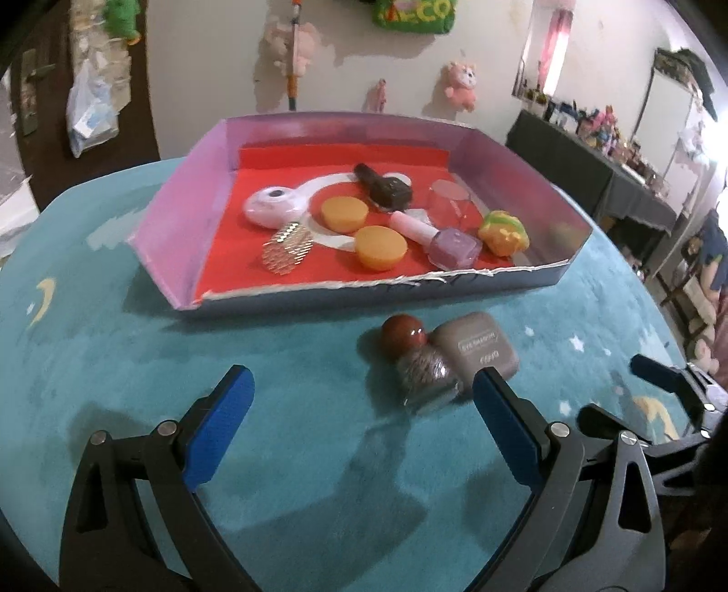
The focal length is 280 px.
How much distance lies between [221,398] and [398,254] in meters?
0.143

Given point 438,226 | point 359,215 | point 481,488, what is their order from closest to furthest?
point 481,488 → point 359,215 → point 438,226

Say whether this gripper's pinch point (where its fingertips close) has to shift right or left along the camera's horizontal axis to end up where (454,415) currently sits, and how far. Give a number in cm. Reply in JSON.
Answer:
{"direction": "right", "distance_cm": 5.1}

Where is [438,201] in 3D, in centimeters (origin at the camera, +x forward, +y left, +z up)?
(22.8, -6.6, 7.7)

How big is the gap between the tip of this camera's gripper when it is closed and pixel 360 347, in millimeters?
30

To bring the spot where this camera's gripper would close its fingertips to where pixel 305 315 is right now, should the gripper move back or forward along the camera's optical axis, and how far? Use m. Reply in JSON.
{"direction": "forward", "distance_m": 0.038}

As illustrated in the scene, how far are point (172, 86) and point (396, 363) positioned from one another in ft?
4.596

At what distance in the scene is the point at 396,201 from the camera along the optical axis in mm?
245

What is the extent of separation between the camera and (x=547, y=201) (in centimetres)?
21.6

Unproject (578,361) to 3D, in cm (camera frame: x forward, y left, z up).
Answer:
(16.5, -16.8, -5.4)

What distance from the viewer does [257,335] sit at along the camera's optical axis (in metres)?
0.156

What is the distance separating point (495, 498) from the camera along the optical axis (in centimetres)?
10.4

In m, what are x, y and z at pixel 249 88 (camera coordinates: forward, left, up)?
(0.888, 0.473, 0.854)

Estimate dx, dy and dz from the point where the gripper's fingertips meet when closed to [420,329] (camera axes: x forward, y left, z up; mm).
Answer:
(18, -32, 14)

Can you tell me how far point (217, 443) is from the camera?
0.074m

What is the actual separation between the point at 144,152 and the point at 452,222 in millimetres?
1327

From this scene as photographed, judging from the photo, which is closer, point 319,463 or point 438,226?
point 319,463

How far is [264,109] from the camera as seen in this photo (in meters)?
0.983

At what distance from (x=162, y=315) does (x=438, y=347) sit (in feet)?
0.583

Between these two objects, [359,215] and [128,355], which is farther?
[359,215]

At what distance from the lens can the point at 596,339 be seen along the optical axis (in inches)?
7.08

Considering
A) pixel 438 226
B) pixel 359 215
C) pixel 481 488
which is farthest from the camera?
pixel 438 226

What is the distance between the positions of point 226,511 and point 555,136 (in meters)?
1.492

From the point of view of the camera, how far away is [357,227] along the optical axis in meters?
0.221

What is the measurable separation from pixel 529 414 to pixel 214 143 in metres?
0.303

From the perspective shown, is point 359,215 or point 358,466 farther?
point 359,215

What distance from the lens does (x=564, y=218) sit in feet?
0.650
